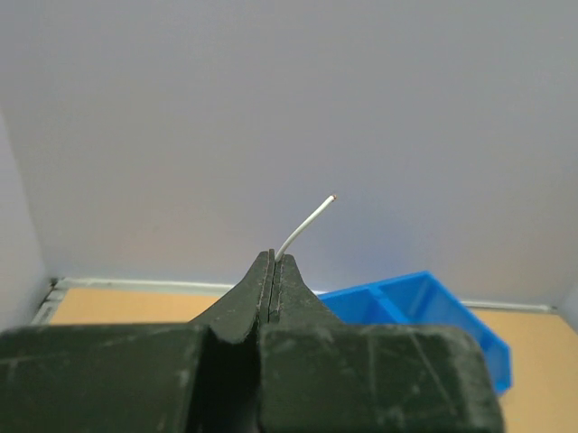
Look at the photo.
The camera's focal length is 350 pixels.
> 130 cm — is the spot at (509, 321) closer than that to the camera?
Yep.
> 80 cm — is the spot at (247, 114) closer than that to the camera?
Yep.
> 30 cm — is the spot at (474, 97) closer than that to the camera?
Nope.
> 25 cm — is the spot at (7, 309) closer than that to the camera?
Nope.
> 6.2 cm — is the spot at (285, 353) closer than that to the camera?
Yep.
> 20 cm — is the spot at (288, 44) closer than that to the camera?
Nope.
